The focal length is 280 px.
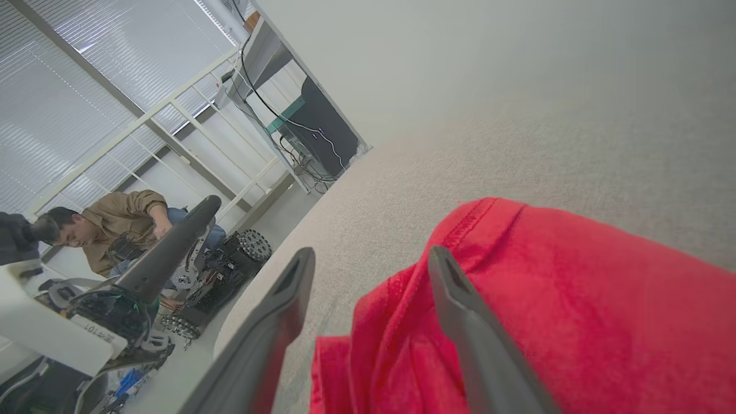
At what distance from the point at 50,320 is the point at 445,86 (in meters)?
0.79

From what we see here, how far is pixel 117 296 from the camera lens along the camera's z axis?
159mm

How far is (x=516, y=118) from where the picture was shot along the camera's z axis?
30.8 cm

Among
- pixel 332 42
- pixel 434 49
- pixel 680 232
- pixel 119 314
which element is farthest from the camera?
pixel 332 42

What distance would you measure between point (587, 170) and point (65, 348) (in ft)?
1.03

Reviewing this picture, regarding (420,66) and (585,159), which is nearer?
(585,159)

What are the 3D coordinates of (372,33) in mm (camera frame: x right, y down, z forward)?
(17, -488, 702)

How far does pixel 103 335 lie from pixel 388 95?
0.84m

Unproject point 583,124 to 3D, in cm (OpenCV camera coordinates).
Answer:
(17.4, -8.4, 22.2)

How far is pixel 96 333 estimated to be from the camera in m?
0.14

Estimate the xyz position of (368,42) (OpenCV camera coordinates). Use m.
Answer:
(0.007, -0.484, 0.729)

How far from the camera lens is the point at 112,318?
152 millimetres

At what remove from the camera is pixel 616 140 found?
188mm

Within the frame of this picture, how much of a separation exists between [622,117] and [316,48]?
858 mm

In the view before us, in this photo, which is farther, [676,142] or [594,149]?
[594,149]

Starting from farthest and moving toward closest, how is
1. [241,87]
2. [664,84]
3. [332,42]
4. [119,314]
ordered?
[241,87] > [332,42] > [664,84] > [119,314]

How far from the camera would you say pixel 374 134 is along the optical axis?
3.302ft

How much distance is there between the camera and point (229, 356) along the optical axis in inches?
2.52

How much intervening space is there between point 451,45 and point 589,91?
0.46 m

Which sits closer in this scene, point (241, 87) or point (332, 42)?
point (332, 42)

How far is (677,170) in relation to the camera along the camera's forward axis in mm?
145

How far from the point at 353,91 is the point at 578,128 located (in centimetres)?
79.0

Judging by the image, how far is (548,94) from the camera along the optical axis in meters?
0.30
